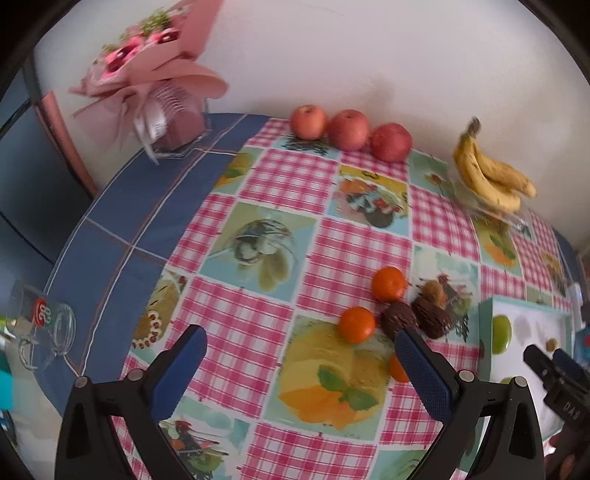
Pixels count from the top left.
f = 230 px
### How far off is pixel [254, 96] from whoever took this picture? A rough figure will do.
about 40 centimeters

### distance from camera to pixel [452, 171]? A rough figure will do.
about 30 centimeters

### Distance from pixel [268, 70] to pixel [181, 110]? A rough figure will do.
about 22 centimeters

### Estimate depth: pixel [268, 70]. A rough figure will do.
about 34 centimeters

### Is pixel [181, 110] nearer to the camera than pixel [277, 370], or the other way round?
pixel [277, 370]

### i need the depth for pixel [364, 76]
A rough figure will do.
about 31 centimeters

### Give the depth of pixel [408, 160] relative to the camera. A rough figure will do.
about 37 centimeters

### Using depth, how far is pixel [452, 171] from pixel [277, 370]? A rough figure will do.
about 40 centimeters

